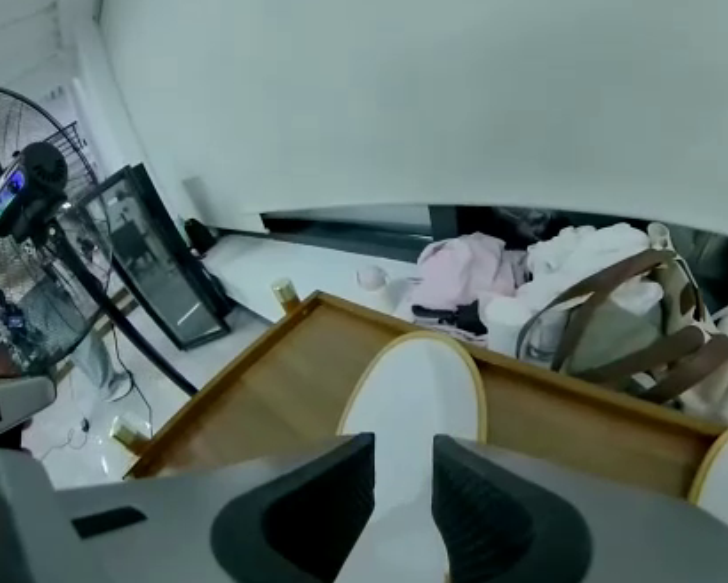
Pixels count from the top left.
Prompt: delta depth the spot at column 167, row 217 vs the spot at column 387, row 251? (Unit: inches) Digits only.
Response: 18.2

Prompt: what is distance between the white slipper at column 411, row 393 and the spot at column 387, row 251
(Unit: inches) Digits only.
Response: 29.1

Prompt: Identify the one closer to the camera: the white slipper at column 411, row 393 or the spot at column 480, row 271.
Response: white slipper at column 411, row 393

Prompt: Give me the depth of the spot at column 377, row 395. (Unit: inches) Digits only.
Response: 7.5

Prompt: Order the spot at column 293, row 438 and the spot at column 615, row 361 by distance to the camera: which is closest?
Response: spot at column 293, row 438

